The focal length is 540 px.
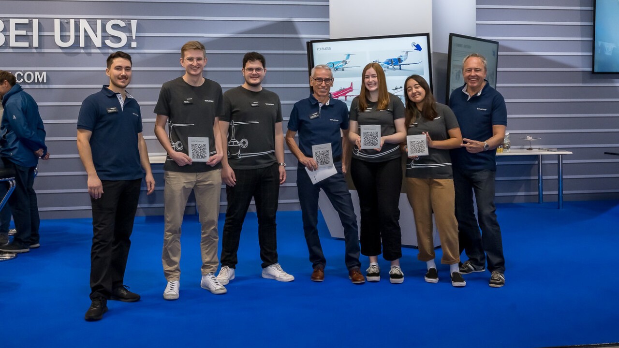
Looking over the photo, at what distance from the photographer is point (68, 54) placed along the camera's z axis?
615cm

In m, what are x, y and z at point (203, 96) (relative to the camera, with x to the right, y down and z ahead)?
(-0.62, -0.45, 3.18)

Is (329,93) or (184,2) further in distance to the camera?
(184,2)

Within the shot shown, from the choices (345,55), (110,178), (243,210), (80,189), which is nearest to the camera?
(110,178)

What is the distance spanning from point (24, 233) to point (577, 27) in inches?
263

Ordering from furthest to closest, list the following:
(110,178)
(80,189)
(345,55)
(80,189) > (345,55) > (110,178)

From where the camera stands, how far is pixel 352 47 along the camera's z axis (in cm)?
468

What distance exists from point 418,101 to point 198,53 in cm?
138

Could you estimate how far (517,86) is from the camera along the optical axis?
268 inches

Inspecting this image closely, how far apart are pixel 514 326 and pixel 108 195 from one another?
220cm

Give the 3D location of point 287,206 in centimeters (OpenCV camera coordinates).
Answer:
(-28, 40, 668)

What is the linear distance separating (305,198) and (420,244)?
800 millimetres

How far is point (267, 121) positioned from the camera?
342cm

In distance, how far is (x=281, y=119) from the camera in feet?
11.7

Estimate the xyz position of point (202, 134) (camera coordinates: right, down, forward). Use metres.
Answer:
(-0.63, -0.23, 3.17)

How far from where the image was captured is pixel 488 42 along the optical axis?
16.5 feet

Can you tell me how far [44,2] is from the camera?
609 cm

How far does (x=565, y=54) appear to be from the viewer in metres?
6.86

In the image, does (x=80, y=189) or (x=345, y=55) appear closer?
(x=345, y=55)

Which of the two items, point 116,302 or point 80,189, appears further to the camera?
point 80,189

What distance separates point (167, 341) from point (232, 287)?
914 mm

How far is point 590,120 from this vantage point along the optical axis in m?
6.96

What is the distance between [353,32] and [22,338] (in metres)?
3.46
